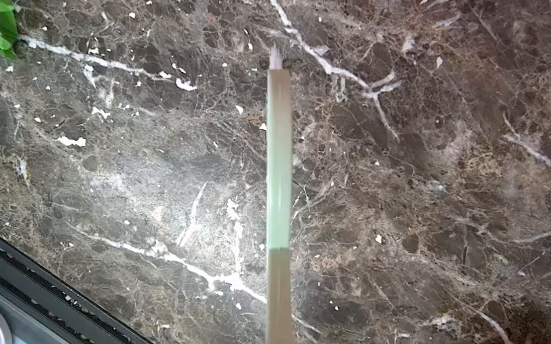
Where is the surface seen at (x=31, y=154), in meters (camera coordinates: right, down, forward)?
(-0.261, -0.017, 0.359)

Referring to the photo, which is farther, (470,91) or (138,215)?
(138,215)

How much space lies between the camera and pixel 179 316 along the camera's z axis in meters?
0.357

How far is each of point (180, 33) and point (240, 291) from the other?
247mm

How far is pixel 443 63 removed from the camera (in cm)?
29.7

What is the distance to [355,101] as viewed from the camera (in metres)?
0.310

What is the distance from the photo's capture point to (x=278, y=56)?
306mm

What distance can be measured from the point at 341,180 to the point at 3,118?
1.182ft

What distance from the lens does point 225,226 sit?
340mm

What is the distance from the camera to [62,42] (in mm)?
341

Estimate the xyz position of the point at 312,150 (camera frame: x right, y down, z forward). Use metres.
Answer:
(0.035, -0.018, 0.320)

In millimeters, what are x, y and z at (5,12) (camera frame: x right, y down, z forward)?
(-268, -148, 340)

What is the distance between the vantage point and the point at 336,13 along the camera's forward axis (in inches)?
12.00

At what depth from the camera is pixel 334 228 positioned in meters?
0.325

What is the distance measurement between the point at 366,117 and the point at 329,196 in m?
0.077

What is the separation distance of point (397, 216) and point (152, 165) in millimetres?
246

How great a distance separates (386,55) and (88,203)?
1.079 ft

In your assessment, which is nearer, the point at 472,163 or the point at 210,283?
the point at 472,163

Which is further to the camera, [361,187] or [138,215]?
[138,215]

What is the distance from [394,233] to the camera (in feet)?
1.044

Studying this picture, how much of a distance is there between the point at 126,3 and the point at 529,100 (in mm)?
376
